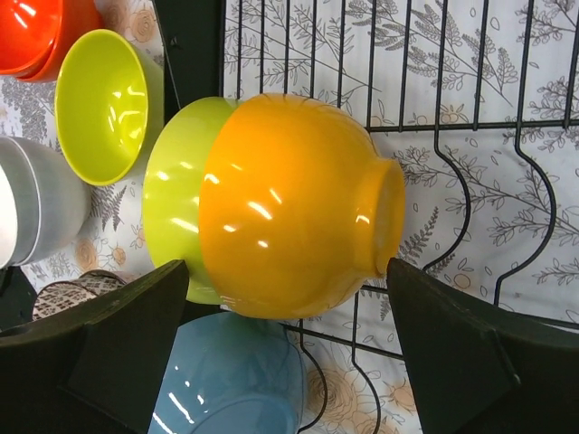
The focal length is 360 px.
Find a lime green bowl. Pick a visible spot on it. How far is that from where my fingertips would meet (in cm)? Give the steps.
Where the fingertips would meet: at (286, 266), depth ≈ 14.9 cm
Lime green bowl: at (109, 86), depth ≈ 29.8 cm
Ahead = object depth − fingertip depth = 29.8 − 14.9 = 14.9 cm
Right of the fingertips ≈ -15.1 cm
Down from the fingertips ≈ -13.3 cm
Straight-line distance = √(ahead² + right² + down²) = √(14.9² + (-15.1)² + (-13.3)²) = 25.0 cm
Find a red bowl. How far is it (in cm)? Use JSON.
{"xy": [29, 22], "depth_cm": 30.2}
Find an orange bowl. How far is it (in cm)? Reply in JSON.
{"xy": [81, 18], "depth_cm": 28.1}
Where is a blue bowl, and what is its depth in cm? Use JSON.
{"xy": [233, 379], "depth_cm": 18.4}
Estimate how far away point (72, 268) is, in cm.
39.2
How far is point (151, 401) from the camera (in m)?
0.110
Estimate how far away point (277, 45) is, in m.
0.242
